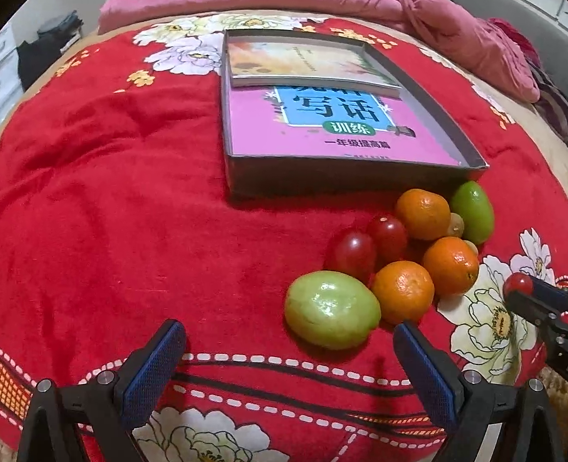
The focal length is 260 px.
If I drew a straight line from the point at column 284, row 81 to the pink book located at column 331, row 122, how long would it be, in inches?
3.0 inches

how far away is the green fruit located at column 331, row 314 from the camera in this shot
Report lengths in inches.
4.4 inches

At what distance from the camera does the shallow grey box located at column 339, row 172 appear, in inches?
6.2 inches

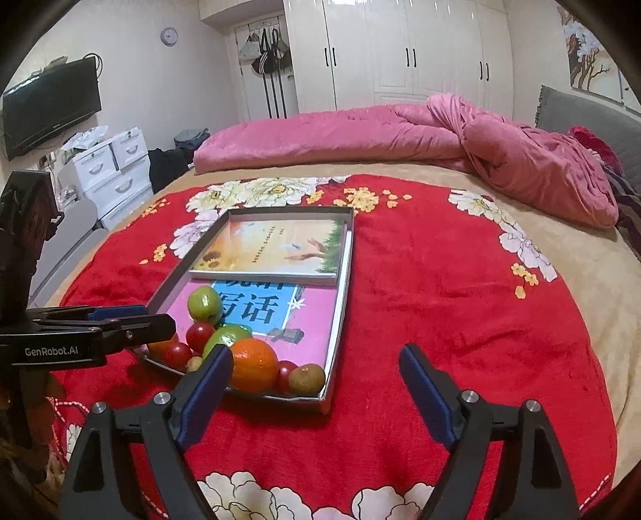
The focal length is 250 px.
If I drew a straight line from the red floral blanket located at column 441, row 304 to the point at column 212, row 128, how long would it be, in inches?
119.2 inches

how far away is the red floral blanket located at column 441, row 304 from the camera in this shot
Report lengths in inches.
9.4 inches

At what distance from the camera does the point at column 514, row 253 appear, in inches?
10.8 inches

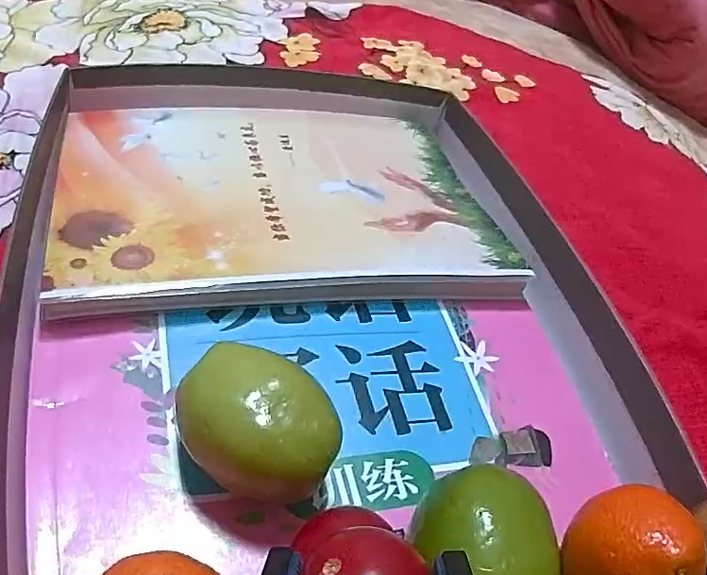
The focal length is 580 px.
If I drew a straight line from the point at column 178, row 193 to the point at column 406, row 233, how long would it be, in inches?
4.0 inches

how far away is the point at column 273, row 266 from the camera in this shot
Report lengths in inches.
8.7 inches

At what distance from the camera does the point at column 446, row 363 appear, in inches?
8.7 inches

